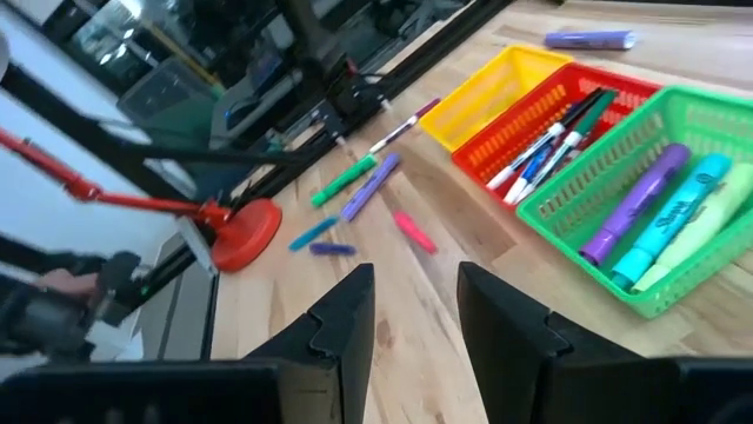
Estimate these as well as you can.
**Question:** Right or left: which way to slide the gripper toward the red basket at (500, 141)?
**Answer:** right

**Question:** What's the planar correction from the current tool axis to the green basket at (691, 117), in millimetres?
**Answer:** right: 217 mm, up: 23 mm

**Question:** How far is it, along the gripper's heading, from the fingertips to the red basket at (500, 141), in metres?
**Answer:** approximately 0.298 m

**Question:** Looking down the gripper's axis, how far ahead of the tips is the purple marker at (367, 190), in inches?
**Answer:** approximately 16.3 in

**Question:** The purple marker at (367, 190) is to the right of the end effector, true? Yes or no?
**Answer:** no

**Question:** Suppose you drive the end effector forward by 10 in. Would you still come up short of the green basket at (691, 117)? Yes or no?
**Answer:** no

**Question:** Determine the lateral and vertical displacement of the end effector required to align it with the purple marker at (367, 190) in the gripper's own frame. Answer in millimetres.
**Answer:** left: 33 mm, down: 104 mm

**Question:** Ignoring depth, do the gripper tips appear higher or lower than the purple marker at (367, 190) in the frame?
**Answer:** lower

